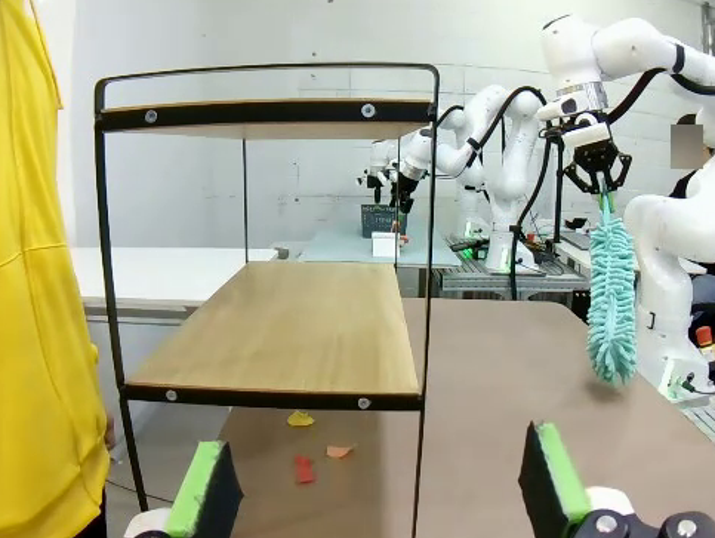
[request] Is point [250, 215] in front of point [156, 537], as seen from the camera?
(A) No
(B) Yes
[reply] (A) No
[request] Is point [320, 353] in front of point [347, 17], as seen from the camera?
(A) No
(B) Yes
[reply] (B) Yes
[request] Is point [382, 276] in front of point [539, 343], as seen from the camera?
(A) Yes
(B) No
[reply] (A) Yes
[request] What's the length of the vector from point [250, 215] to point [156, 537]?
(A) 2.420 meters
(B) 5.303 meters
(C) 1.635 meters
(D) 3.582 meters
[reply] (D) 3.582 meters
